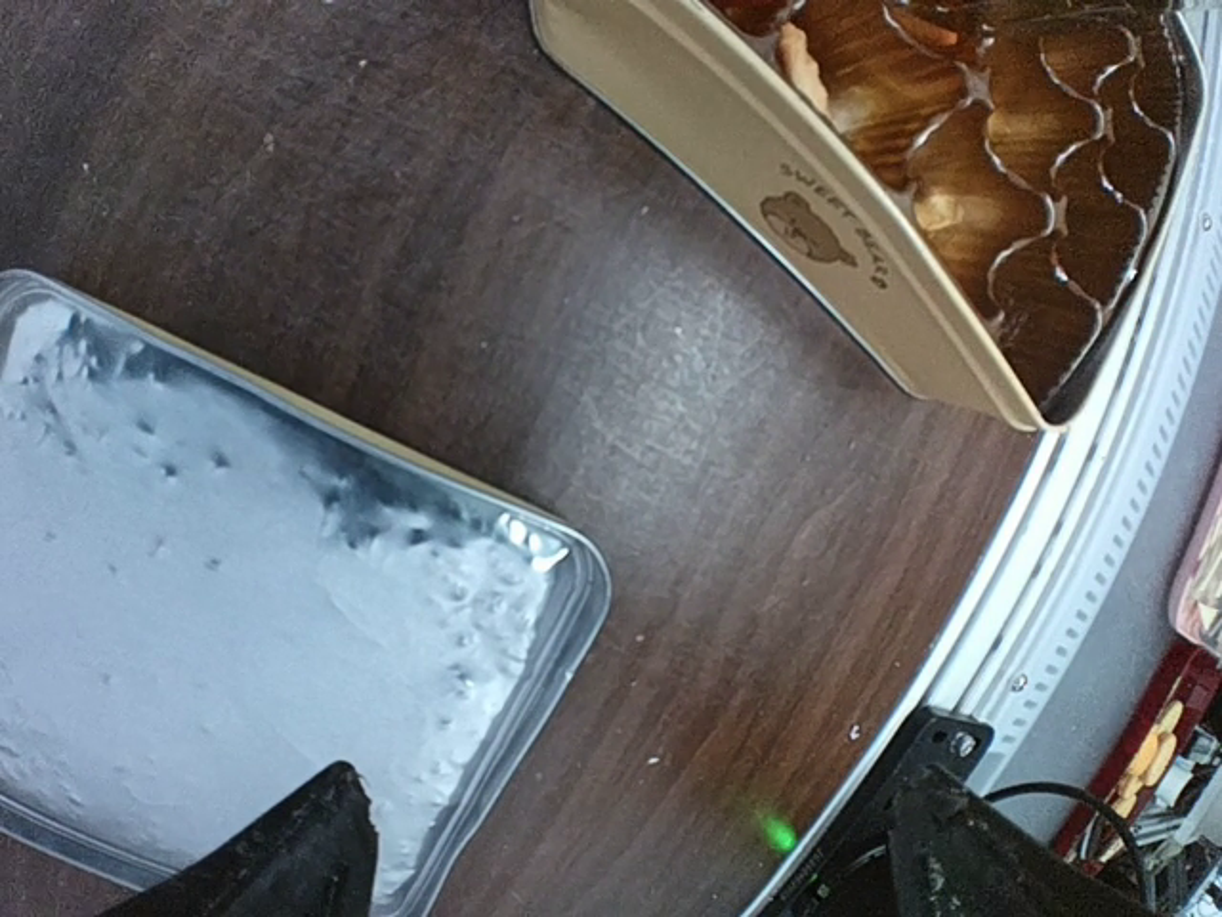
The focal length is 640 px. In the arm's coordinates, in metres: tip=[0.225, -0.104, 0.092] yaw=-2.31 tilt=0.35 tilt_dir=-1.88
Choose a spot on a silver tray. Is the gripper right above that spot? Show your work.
Silver tray: pixel (252, 593)
Spot straight below the gripper: (535, 589)
Offset right in the image ≈ -0.077 m
Offset up in the image ≈ 0.007 m
Image right, in the arm's axes = (cos(yaw), sin(yaw)) = (cos(-2.31), sin(-2.31)) = (-0.674, -0.739)
Image up, in the arm's axes = (-sin(yaw), cos(yaw)) = (0.739, -0.674)
Move = offset right * image right + offset up * image up = -0.077 * (-0.674, -0.739) + 0.007 * (0.739, -0.674) = (0.057, 0.052) m
New position = tip + move = (0.225, -0.104) + (0.057, 0.052) = (0.282, -0.052) m
Distance to move = sqrt(0.057^2 + 0.052^2) = 0.077 m
Lined up (within 0.02 m)? 0.077 >= 0.02, so no
